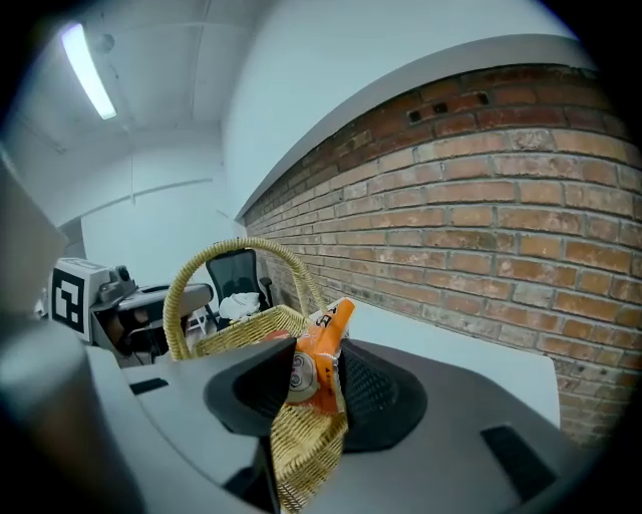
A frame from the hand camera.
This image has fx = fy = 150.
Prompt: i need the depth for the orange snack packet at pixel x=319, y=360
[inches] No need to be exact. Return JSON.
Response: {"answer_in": 3}

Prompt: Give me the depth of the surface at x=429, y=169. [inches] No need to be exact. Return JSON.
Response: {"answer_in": 12}

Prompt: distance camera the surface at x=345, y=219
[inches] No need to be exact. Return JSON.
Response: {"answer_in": 24}

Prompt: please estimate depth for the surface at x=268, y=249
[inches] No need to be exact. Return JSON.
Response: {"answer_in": 5}

